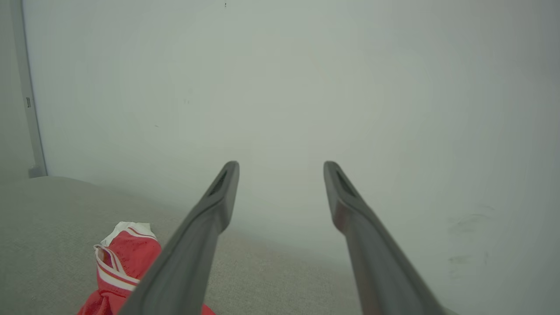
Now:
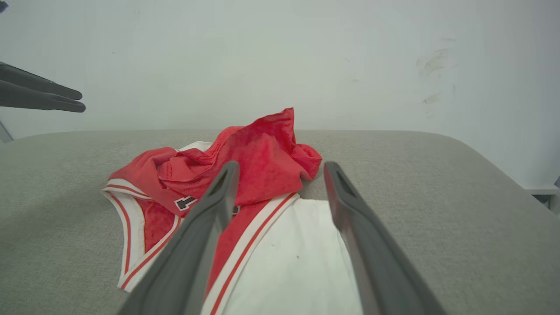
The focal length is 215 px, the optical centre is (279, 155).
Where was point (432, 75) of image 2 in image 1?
[463, 236]
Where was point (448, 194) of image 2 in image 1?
out of view
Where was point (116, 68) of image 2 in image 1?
[155, 137]
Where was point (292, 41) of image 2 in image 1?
[320, 164]
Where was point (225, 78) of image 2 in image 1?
[248, 177]
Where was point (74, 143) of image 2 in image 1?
[84, 211]
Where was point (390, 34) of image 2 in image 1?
[422, 186]
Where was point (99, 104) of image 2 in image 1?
[129, 160]
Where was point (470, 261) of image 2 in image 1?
out of view
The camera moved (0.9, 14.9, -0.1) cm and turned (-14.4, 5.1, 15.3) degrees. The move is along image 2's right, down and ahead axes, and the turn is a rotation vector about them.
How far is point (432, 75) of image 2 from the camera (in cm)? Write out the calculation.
Match in image 1: (463, 236)
Lens distortion: too large to triangulate
Depth by eye ≈ 52.8 cm
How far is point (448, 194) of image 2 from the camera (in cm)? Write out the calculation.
Match in image 1: out of view, so can't triangulate
Depth by eye ≈ 27.4 cm
